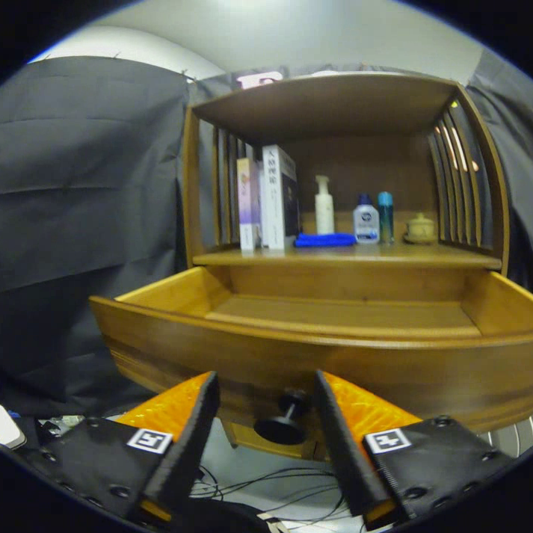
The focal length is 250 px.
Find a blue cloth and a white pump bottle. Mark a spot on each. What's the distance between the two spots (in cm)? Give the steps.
Blue cloth: pixel (325, 240), depth ≈ 53.3 cm
White pump bottle: pixel (325, 206), depth ≈ 57.5 cm
Gap in the image plane ≈ 10.8 cm
Depth gap = 57.5 − 53.3 = 4.2 cm
Straight-line distance = √(gap in the image plane² + depth gap²) = √(10.8² + 4.2²) = 11.6 cm
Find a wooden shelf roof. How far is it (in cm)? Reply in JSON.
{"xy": [327, 100], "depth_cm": 38.8}
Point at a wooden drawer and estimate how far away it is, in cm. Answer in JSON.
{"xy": [340, 351], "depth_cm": 13.5}
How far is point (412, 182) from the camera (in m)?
0.564
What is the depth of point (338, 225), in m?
0.678
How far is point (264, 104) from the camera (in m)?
0.408
